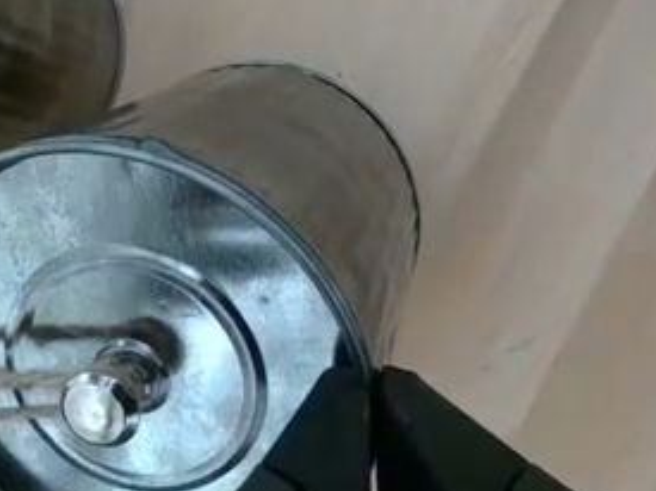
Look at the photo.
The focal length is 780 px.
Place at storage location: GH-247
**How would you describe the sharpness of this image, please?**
Rather soft and slightly blurry.

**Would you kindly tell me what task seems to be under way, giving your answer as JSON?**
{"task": "possibly gripping or handling a metal container by its rim", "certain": false}

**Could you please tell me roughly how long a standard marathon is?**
About 42.2 kilometres.

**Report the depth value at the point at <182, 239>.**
4.3 inches.

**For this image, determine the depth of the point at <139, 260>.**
4.3 inches.

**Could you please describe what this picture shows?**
A close view from above shows a shiny metal canister with a knobbed lid next to dark gripper fingers, on a pale wood-look surface with part of another rounded object in the corner.

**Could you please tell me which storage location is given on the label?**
The storage location given is GH-247.

